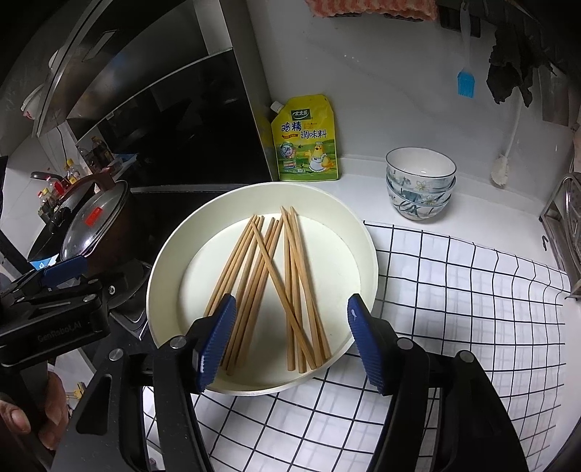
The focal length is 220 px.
1. Pick the nearer of pixel (332, 337) and pixel (177, 306).
pixel (332, 337)
2. how far is pixel (214, 184) from the checked cloth at pixel (454, 309) in real life
I need it in centimeters.
54.1
3. Along the viewing direction, how far away is pixel (214, 184)? I need it in centimeters.
50.1
4. For this image, determine the depth of the checked cloth at pixel (454, 309). I need it in centimeters.
24.2
5. which is nearer, pixel (182, 345) or pixel (277, 325)
pixel (182, 345)
